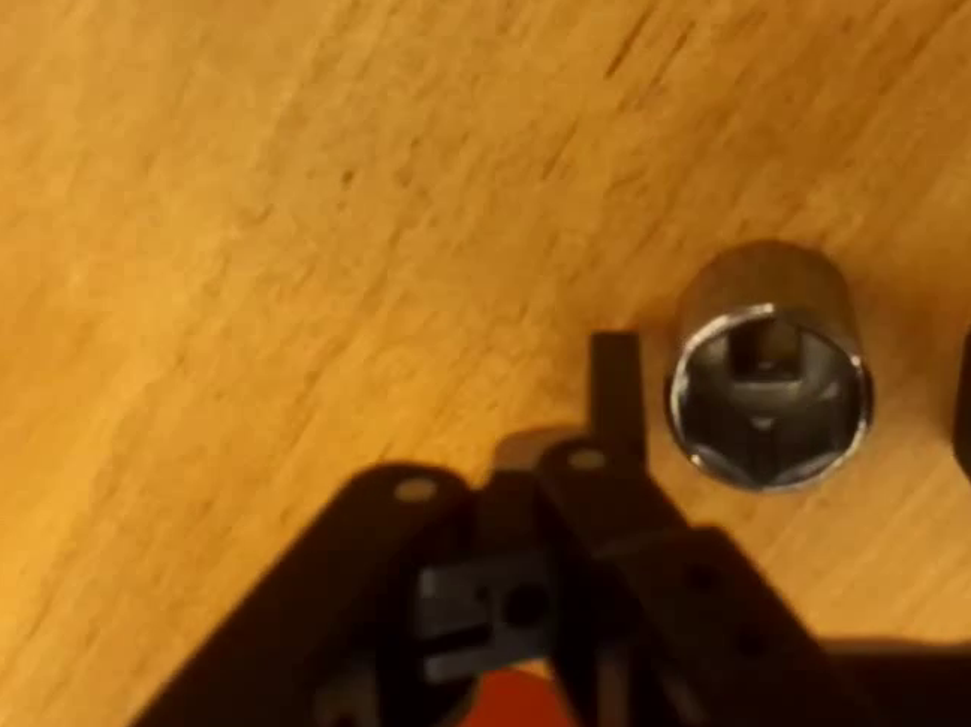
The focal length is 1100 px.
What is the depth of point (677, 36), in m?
0.154
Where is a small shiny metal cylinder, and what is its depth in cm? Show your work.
Location: (771, 385)
Edge pixels: (732, 250), (792, 488)
Span in pixels = √((792 - 732)² + (488 - 250)²) = 245 px
True span ≈ 3.5 cm
Depth = focal length × true span / span in pixels = 1100 × 3.5 / 245 = 15.7 cm
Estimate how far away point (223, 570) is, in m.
0.194
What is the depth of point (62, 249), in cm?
17.7
